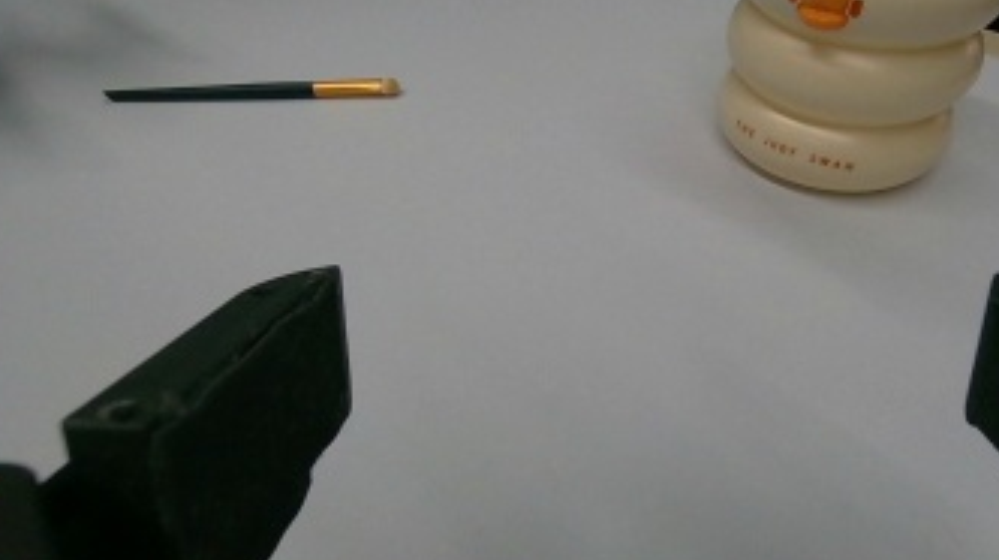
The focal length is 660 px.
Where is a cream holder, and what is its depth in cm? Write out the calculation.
Position in the image: (844, 85)
Opposite edges: (728, 51), (966, 88)
Size in pixels = √((966 − 728)² + (88 − 51)²) = 241 px
True size ≈ 9.1 cm
Distance from the camera = focal length × true size ÷ size in pixels = 660 × 9.1 ÷ 241 = 24.9 cm
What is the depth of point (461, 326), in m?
0.22
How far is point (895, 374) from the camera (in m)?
0.21
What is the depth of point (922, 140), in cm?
26.1
